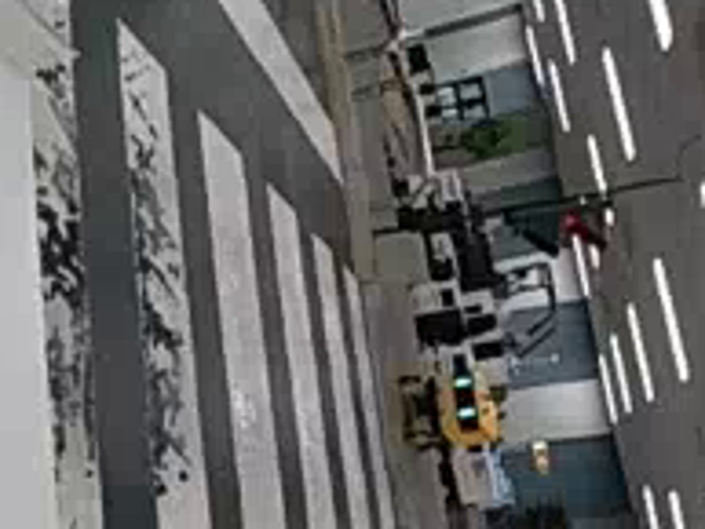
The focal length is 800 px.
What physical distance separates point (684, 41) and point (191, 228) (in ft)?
15.439

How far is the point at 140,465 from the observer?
222.7 centimetres

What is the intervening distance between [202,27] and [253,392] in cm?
172.8

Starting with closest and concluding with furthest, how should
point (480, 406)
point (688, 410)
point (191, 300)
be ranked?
1. point (191, 300)
2. point (480, 406)
3. point (688, 410)

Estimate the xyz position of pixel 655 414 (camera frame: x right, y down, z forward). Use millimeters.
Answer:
(3575, 1818, 10014)

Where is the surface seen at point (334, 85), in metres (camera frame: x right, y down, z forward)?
(-0.189, -1.524, 6.962)

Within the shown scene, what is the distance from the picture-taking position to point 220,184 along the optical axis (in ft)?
11.510

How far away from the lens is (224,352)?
313.9 cm

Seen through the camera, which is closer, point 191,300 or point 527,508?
point 191,300

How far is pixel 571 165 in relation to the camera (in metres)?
12.778

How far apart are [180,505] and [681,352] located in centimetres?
677.4

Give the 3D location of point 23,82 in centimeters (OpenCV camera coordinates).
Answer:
(-26.2, -14.6, 61.1)

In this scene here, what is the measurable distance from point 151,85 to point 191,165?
1.256 feet

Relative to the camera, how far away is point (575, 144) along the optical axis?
12.170 metres

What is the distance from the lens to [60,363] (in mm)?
1925

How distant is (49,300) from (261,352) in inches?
69.04

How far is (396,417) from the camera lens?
6.747 m

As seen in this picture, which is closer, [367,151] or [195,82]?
[195,82]

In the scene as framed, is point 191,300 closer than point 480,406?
Yes

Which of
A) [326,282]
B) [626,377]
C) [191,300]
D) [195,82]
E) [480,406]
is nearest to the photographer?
[191,300]

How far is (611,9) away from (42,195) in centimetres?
755.0

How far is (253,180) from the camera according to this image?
4070 millimetres

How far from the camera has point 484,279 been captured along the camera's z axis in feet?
33.597
